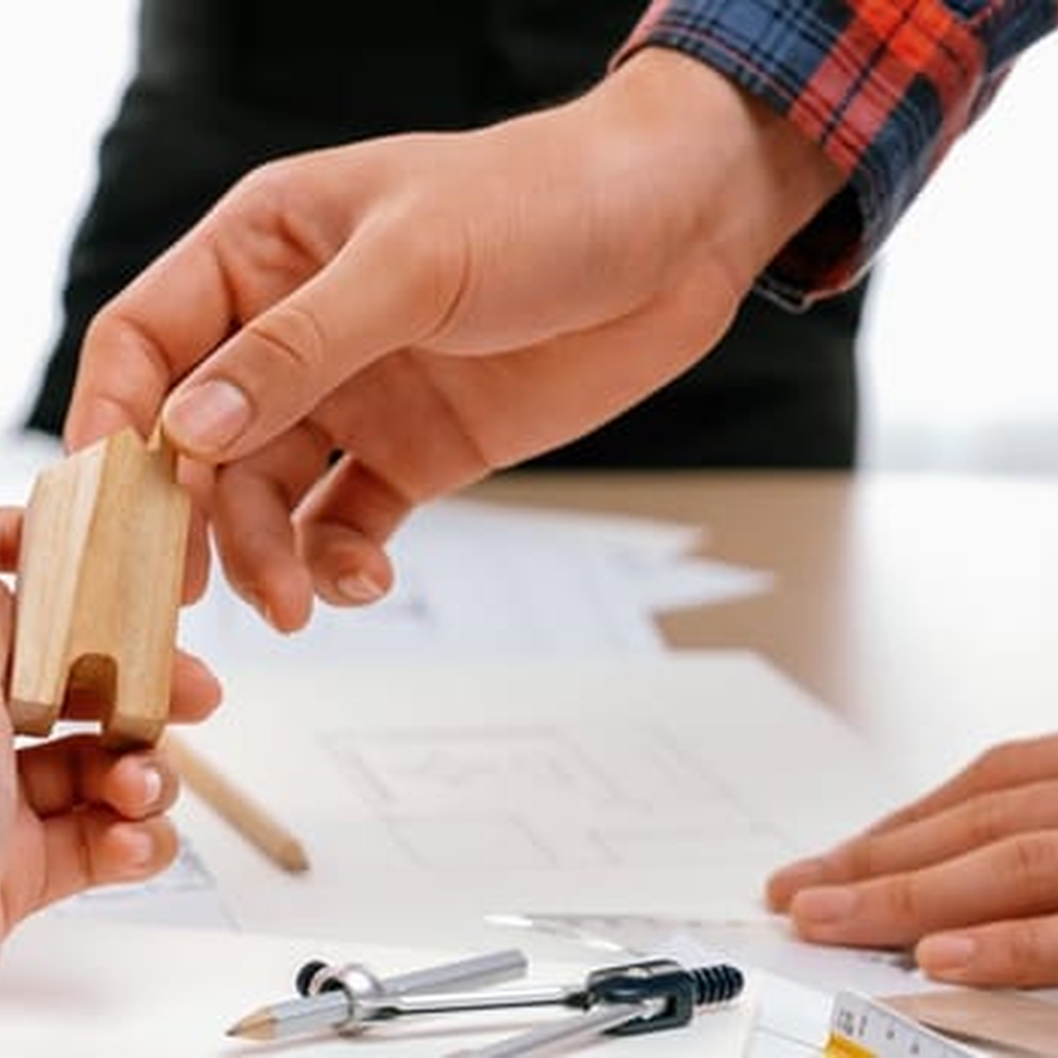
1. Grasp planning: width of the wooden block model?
approx. 1.6 inches
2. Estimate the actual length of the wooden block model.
approx. 3.0 inches
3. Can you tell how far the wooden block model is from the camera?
approx. 41.9 inches
